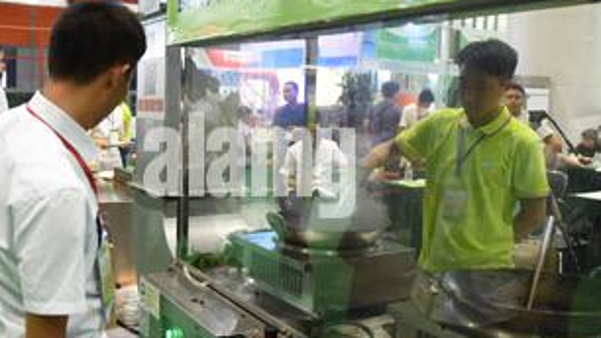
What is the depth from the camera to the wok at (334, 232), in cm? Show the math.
Edge pixels: (267, 221), (387, 221)
Real size across the view ≈ 31.2 cm
Apparent size = 387 - 267 = 120 px
Focal length ≈ 650 px
Depth = focal length · real size / apparent size = 650 · 31.2 / 120 = 169.0 cm
